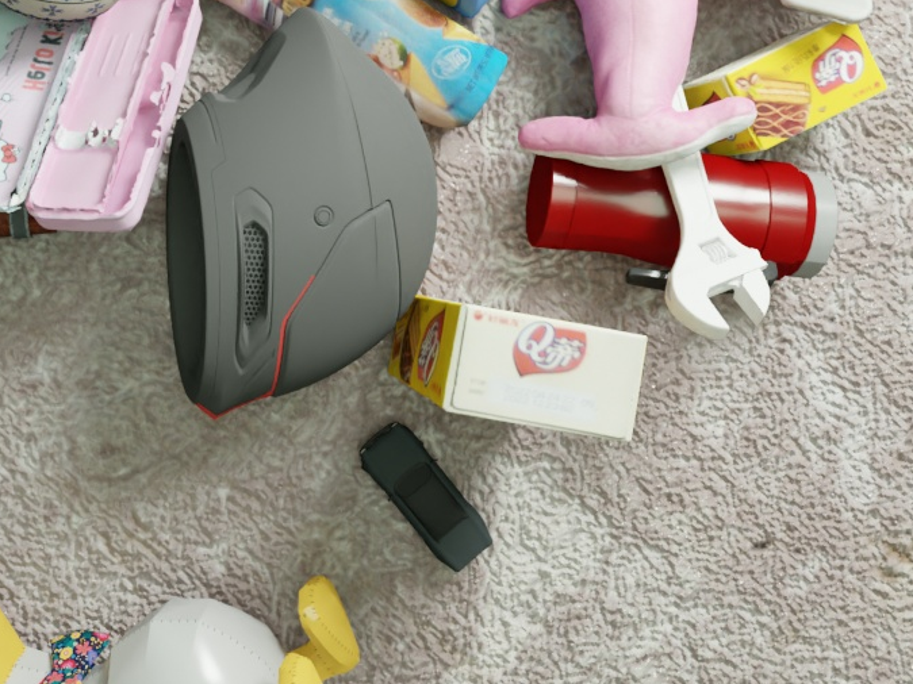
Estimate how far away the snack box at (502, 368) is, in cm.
78.8
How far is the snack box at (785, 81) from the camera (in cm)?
88.6
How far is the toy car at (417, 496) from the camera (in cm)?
87.8
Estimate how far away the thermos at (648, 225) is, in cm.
86.9
